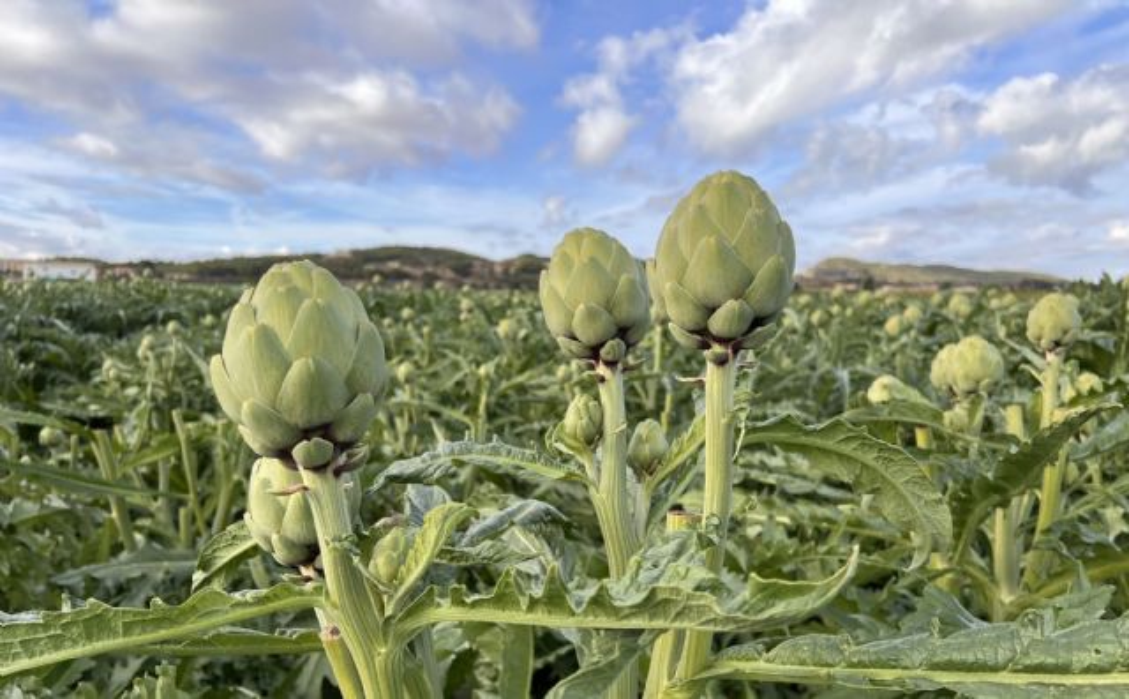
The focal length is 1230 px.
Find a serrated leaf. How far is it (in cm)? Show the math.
Pixel: (621, 604)
Edge pixels: (399, 618), (840, 590)
Size in the image = sqrt((840 - 399)**2 + (618 - 590)**2) = 442 px
Physical size ~ 21.9 cm
Distance from the camera = focal length * physical size / size in the image = 1230 * 21.9 / 442 = 60.9 cm
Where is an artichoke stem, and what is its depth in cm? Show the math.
Pixel: (713, 489)
Edge pixels: (692, 676), (731, 355)
Size in the image = sqrt((731 - 692)**2 + (676 - 355)**2) = 323 px
Physical size ~ 19.6 cm
Distance from the camera = focal length * physical size / size in the image = 1230 * 19.6 / 323 = 74.6 cm
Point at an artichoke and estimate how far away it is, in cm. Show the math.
Pixel: (300, 364)
Edge pixels: (299, 262), (304, 466)
Size in the image = sqrt((304 - 299)**2 + (466 - 262)**2) = 204 px
Physical size ~ 10.6 cm
Distance from the camera = focal length * physical size / size in the image = 1230 * 10.6 / 204 = 63.9 cm
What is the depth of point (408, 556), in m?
0.660
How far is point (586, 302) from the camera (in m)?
0.785
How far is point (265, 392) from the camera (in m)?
0.633
